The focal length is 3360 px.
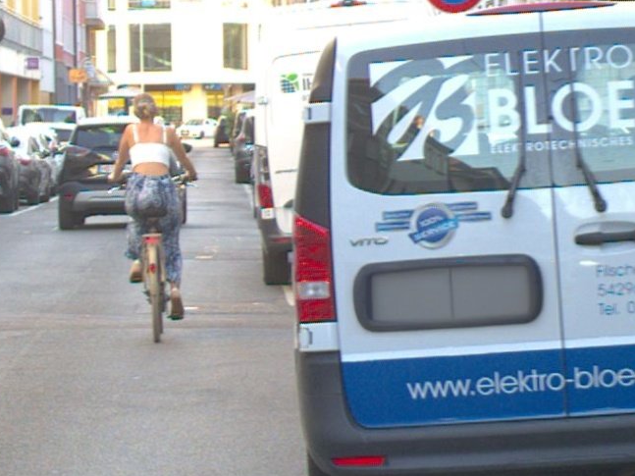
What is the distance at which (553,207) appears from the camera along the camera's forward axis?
11.2 m

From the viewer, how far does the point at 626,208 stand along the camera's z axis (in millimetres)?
11125

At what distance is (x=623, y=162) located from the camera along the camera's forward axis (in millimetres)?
11213

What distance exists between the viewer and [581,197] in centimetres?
1120
